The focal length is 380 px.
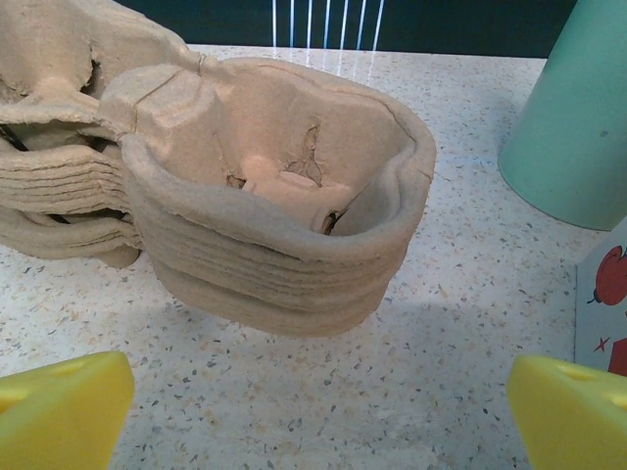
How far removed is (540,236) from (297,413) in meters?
0.19

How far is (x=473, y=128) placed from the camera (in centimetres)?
32.3

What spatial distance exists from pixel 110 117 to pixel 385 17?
14.13 inches

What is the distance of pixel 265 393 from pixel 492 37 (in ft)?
1.45

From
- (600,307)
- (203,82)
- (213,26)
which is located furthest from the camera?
(213,26)

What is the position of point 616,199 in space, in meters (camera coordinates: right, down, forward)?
(0.184, -0.021, 0.229)

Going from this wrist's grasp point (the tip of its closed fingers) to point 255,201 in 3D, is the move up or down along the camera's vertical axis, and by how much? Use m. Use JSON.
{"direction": "up", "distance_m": 0.044}

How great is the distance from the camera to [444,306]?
0.20 metres

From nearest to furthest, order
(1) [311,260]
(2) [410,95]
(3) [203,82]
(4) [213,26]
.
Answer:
(1) [311,260], (3) [203,82], (2) [410,95], (4) [213,26]

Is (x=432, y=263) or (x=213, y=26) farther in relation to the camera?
(x=213, y=26)

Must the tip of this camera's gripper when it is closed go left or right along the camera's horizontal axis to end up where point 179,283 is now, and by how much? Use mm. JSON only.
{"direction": "left", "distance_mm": 50}

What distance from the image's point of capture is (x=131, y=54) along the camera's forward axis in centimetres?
17.7

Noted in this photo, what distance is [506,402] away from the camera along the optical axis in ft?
0.55

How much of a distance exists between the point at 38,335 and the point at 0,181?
0.266ft

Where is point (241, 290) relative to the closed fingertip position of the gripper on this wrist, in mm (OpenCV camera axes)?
(-25, -16, 32)

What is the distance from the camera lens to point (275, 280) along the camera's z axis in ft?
0.38

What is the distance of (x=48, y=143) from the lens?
0.424ft

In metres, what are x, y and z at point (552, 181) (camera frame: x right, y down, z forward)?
(0.154, -0.034, 0.244)

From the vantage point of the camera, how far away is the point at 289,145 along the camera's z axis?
0.588ft

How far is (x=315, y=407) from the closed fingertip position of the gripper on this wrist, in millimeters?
80

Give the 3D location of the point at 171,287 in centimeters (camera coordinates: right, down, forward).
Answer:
(-5.3, 2.0, 14.4)

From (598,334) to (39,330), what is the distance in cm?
26.0

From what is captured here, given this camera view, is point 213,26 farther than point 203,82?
Yes

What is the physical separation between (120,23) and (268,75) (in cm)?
7.5

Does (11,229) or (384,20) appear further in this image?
(384,20)

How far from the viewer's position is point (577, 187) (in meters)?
0.23

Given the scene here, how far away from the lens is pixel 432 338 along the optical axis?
0.19m
